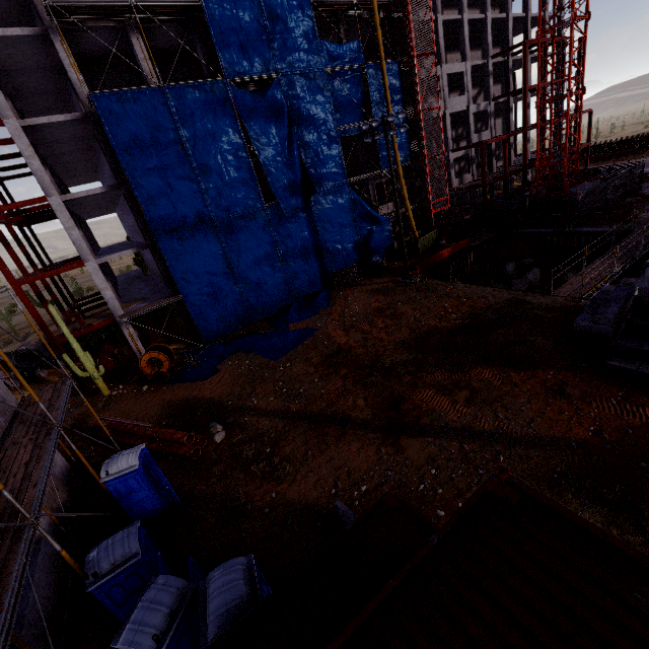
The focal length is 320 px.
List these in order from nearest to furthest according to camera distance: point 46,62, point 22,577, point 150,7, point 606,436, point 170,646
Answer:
point 22,577
point 170,646
point 606,436
point 150,7
point 46,62

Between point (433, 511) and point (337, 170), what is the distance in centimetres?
2535

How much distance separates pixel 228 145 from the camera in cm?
2198

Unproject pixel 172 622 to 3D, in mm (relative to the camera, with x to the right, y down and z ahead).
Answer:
(-2872, 5639, 6148)

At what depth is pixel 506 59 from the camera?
37.9m

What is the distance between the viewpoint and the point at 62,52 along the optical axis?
59.1ft

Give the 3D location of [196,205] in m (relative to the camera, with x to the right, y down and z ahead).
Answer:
(-8.59, -7.97, 21.72)

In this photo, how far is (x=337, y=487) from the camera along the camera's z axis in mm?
10469

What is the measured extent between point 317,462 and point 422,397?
16.3 ft

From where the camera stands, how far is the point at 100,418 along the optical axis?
47.7ft

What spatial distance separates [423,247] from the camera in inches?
1193

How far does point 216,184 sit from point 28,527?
68.4 ft

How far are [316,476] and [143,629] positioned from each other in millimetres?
5949

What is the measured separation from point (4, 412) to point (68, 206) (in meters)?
17.6

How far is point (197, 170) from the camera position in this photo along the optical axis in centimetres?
2130

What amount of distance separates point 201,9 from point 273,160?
9413 millimetres

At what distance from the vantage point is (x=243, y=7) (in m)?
20.7

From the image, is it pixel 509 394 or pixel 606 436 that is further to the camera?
pixel 509 394

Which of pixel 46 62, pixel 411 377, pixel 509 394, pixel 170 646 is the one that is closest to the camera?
pixel 170 646

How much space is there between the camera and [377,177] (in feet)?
103

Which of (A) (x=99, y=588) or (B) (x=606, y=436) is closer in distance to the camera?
(A) (x=99, y=588)

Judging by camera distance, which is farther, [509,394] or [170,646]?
[509,394]

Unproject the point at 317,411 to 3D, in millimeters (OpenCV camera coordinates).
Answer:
(-287, 3774, 14125)
